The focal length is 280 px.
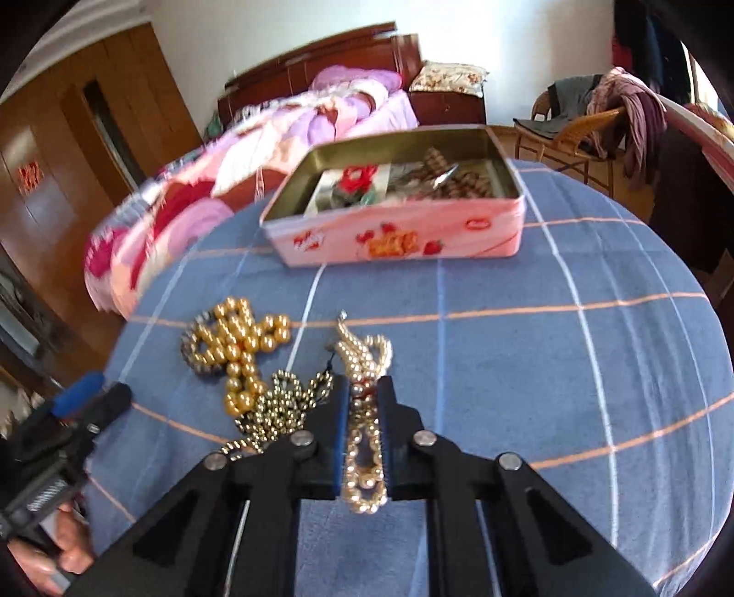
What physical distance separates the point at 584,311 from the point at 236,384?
22.0 centimetres

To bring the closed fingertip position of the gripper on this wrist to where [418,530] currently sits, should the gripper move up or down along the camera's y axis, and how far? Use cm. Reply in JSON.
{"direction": "down", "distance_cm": 5.8}

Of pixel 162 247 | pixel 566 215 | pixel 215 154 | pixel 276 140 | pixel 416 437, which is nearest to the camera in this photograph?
pixel 416 437

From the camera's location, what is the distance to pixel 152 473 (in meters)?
0.132

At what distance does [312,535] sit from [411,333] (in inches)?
4.81

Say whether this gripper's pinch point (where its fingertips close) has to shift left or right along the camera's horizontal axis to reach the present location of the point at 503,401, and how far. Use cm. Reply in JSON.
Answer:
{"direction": "right", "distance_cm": 7.0}

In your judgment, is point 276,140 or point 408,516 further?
point 276,140

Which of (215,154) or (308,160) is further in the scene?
(215,154)

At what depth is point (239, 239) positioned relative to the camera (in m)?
0.278

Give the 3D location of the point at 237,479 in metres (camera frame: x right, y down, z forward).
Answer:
(-0.032, 0.044, 0.060)

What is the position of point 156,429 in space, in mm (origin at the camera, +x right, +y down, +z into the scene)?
(-151, 86, 157)

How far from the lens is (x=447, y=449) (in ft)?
0.224

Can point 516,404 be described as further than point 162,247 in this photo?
No

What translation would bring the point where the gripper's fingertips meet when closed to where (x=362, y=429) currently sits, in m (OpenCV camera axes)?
(0.001, 0.013, -0.015)

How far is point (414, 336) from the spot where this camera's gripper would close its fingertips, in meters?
0.049

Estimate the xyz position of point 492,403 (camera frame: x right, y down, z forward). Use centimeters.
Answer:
(6.6, 4.4, 12.2)

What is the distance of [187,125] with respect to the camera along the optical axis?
2338mm

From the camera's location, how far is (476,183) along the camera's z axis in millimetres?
203

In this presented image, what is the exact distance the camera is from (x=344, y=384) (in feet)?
0.352

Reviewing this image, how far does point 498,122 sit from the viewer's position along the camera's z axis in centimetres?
165.7

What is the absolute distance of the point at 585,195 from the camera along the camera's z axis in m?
0.186

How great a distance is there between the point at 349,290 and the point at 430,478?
0.148m

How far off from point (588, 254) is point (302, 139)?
800 millimetres

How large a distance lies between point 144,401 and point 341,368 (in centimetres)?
17.3

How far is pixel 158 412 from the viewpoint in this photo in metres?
0.166

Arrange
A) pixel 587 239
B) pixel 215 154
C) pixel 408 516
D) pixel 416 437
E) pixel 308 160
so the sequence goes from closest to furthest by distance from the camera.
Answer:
pixel 416 437 < pixel 408 516 < pixel 587 239 < pixel 308 160 < pixel 215 154

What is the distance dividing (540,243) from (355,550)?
225 millimetres
